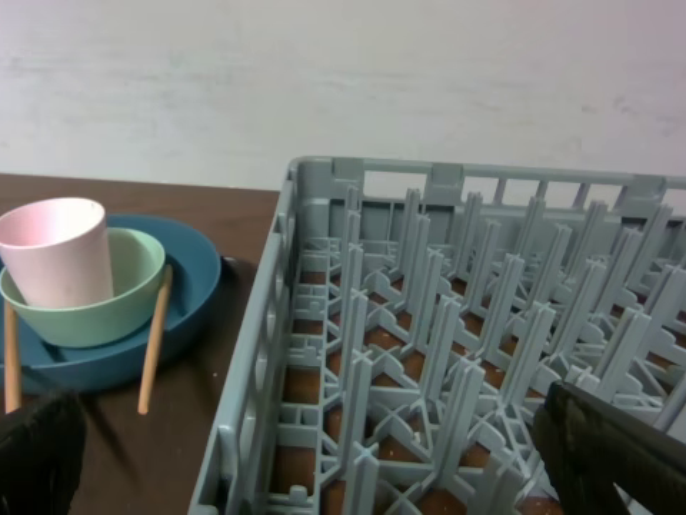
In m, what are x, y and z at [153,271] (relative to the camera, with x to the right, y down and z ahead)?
(-0.149, 0.011, 0.354)

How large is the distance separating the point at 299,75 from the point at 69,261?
14.21 inches

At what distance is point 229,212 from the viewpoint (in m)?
0.55

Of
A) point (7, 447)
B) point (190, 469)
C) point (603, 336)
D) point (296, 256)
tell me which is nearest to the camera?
point (7, 447)

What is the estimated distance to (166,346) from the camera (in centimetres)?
30.6

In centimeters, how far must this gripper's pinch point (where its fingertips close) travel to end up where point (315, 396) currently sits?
22.6

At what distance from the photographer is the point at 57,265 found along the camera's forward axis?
291 millimetres

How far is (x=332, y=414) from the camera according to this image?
0.29 m

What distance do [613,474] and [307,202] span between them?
1.305 feet

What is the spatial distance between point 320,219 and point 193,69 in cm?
25.3

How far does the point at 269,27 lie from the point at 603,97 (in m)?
0.40

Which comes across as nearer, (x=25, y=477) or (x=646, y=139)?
(x=25, y=477)

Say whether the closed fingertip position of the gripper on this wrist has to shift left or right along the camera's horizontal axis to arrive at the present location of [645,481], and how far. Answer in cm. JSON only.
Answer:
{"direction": "right", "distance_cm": 5.3}

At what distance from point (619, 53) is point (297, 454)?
1.847 ft

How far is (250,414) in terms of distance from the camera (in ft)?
0.66

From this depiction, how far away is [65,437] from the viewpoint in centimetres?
8.4

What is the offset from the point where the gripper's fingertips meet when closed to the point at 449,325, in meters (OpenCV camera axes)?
(0.070, 0.005, 0.181)

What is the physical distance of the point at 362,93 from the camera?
56.2 cm

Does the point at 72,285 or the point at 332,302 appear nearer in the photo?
the point at 72,285

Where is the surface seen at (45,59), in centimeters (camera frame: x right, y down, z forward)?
(-36.2, -24.1, 52.9)

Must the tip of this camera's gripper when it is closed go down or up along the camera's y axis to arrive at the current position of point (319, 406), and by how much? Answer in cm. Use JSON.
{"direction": "down", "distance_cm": 5.8}

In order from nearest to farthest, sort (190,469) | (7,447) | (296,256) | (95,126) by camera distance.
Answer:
(7,447) < (190,469) < (296,256) < (95,126)

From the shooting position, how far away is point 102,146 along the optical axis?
58.5cm

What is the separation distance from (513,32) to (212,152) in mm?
384

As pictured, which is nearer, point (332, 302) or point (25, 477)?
point (25, 477)

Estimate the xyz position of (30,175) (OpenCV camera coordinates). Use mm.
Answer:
(-430, -113, 600)

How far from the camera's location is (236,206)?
56.5 cm
